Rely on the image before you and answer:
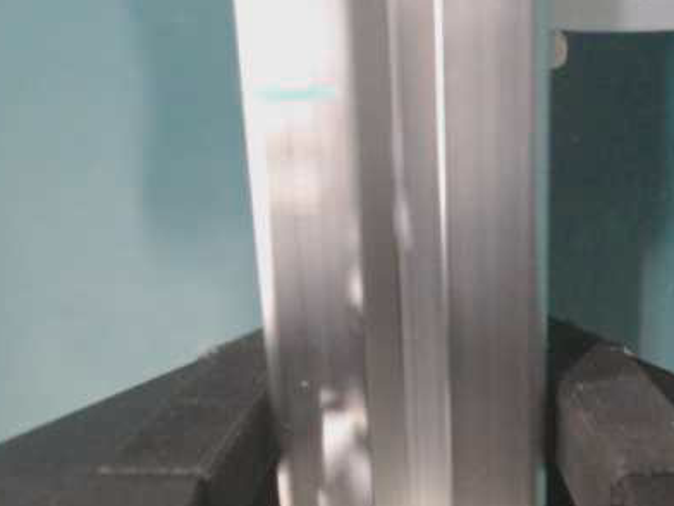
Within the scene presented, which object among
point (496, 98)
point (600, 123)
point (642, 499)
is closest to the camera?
point (642, 499)

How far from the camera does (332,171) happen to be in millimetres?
119

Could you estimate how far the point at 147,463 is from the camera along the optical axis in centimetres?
9.4

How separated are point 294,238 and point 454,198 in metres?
0.018

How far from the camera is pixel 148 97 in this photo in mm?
176

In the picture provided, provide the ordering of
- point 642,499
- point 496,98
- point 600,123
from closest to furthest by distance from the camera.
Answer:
point 642,499 < point 496,98 < point 600,123

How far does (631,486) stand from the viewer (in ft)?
0.298

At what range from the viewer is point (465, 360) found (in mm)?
123

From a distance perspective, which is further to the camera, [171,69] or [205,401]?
[171,69]

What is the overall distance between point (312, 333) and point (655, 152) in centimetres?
7.7

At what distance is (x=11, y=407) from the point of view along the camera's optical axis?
0.199 metres

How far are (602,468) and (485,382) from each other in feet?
0.081

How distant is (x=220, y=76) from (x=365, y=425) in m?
0.070

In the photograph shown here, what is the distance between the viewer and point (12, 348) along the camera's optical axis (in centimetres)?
19.5

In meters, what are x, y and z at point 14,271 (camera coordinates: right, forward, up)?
(-0.053, 0.189, -0.003)

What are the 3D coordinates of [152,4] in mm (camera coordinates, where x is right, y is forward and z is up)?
(-28, 171, 37)

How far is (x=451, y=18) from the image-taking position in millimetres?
114

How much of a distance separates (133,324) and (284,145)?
82 millimetres

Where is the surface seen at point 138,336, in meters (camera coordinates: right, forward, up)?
(-0.034, 0.192, -0.014)

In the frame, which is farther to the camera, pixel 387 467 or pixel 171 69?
pixel 171 69

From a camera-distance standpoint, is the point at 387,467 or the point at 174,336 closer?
the point at 387,467

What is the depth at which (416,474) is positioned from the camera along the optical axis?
0.126 metres
